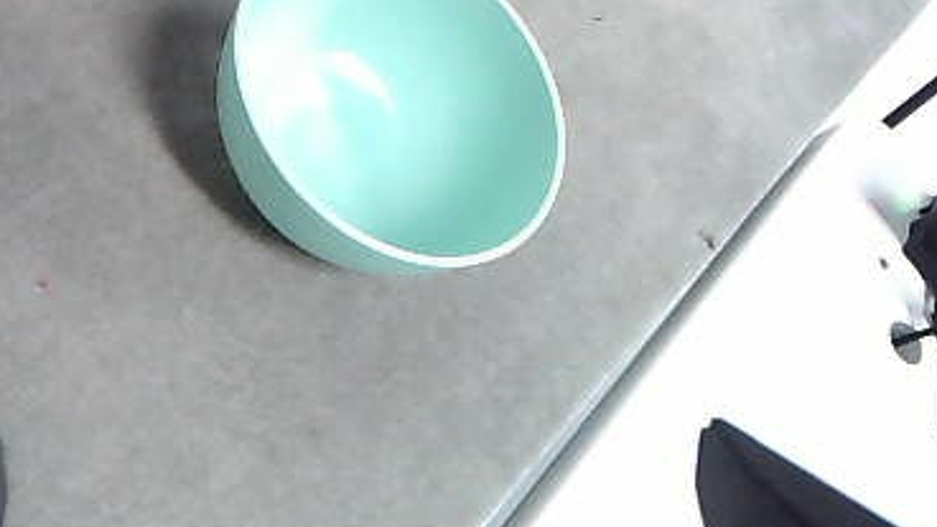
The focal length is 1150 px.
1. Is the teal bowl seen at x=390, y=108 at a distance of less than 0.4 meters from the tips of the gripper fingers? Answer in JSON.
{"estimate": true}
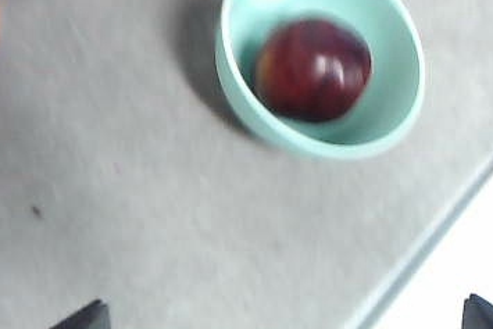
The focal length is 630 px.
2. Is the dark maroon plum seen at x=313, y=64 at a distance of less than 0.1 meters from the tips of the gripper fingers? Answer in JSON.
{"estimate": false}
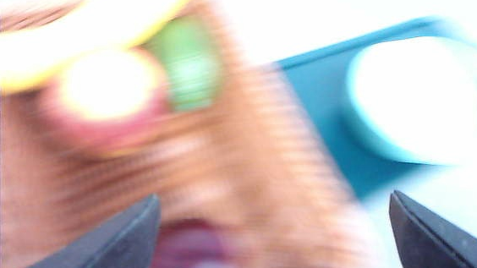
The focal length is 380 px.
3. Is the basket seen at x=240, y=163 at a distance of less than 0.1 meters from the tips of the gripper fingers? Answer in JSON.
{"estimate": false}
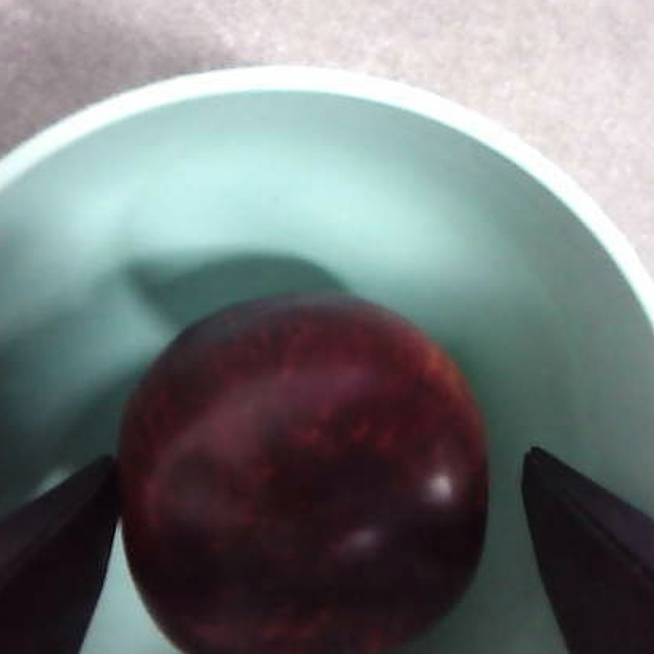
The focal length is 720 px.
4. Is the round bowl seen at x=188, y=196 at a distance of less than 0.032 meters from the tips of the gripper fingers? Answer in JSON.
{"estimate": false}
